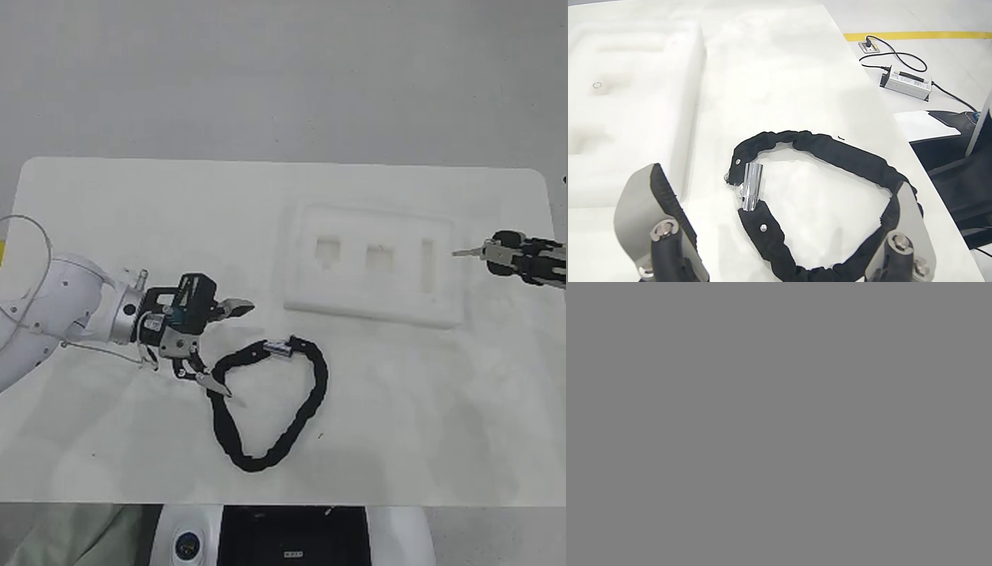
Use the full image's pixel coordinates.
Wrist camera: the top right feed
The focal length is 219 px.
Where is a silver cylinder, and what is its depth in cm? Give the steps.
Pixel: (753, 186)
Endpoints: (748, 210), (753, 163)
Apparent size = √((753 − 748)² + (210 − 163)²) = 47 px
Actual size ≈ 4.7 cm
Depth = focal length × actual size ÷ apparent size = 219 × 4.7 ÷ 47 = 21.9 cm
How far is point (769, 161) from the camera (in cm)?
27.5
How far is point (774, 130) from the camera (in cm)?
30.3
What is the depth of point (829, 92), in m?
0.356
